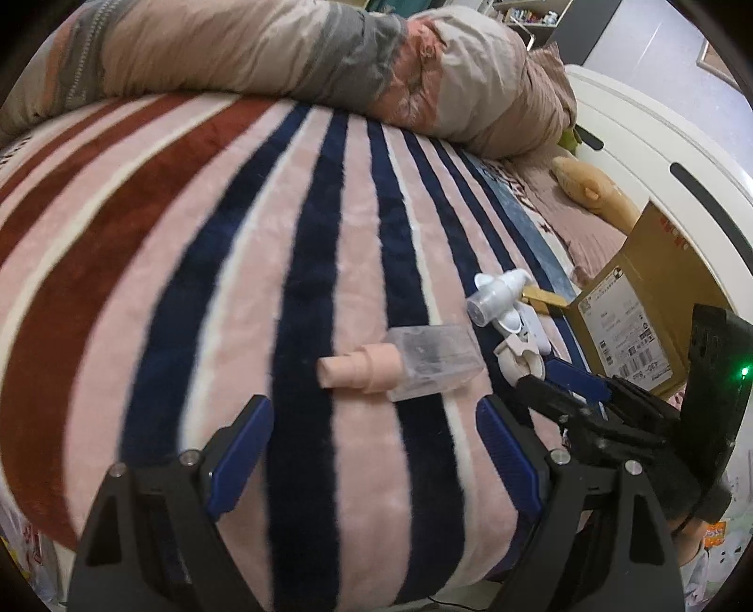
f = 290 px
### Would it be incorrect to say the tan plush toy sits farther from the lens than the pink cap near (372, 368)?
no

### Would a gripper moving from the pink cap near (372, 368) to the tan plush toy need to go leftward in the frame?
no

### Flicking between left and right images of a stereo camera here, which would appear to jump more: the tan plush toy or the pink cap near (372, 368)?
the pink cap

### Which border of the image, left or right, is nearer to the tan plush toy?
right

